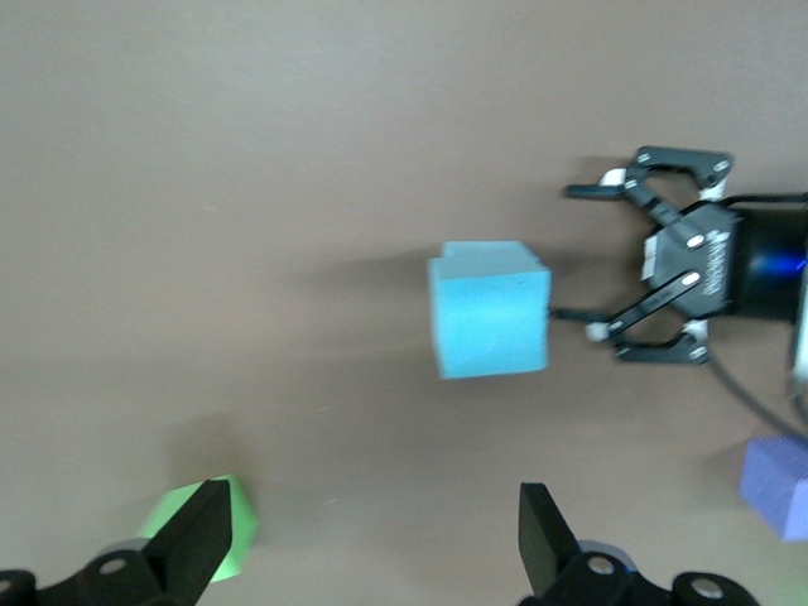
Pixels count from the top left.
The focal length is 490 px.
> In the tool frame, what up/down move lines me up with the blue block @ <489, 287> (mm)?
Move 64 millimeters up.
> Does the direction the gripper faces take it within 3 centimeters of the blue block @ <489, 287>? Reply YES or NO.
NO
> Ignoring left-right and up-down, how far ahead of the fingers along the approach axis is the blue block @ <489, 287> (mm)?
123 millimeters more.
